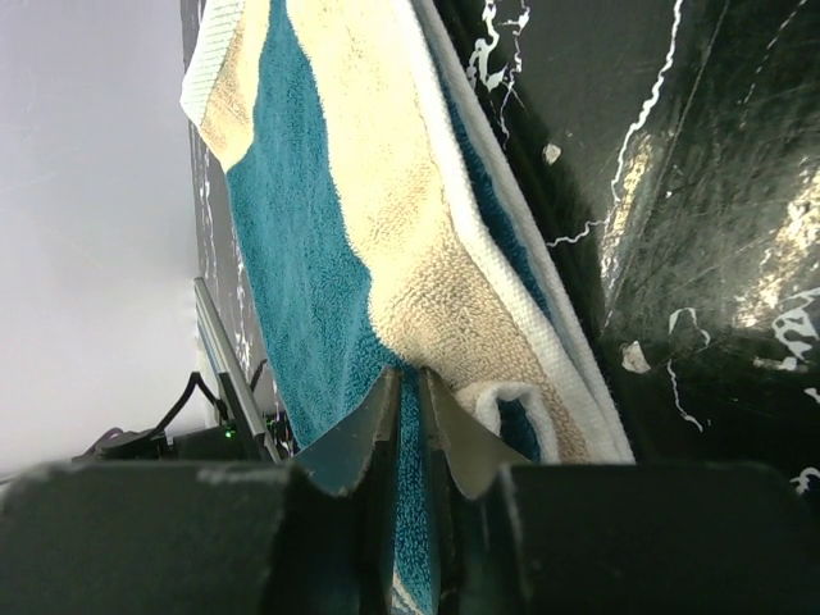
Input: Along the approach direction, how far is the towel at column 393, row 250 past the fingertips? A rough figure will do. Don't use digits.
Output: twenty-four millimetres
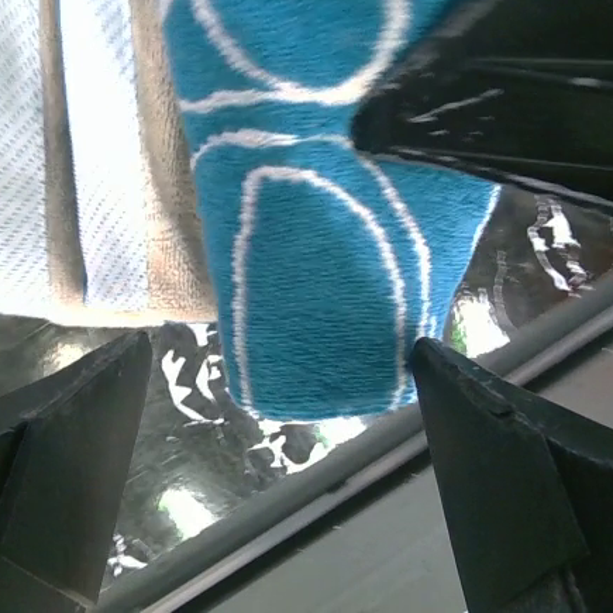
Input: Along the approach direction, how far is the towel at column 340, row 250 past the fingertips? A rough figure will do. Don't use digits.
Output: twelve millimetres
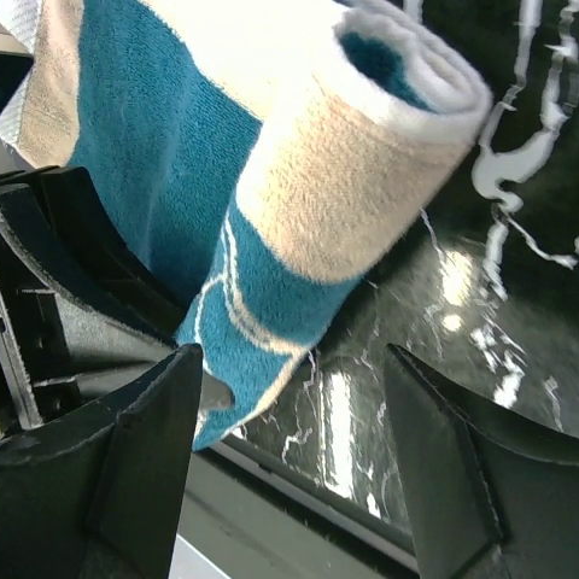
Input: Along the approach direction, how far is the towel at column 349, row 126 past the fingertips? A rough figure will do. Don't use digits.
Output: twenty-three millimetres
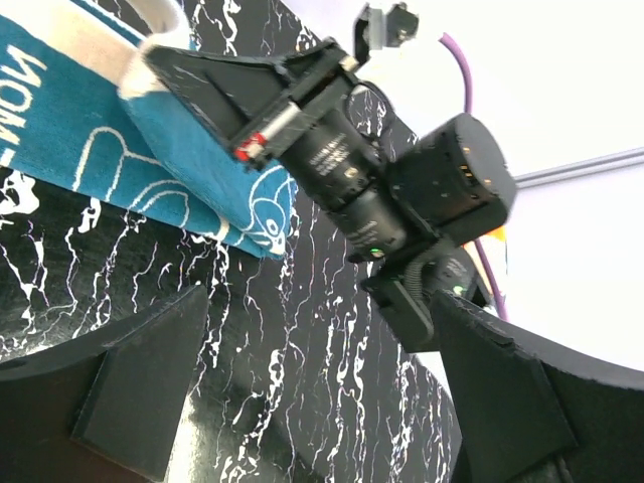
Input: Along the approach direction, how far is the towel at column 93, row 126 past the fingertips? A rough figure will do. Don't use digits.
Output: two hundred twenty-two millimetres
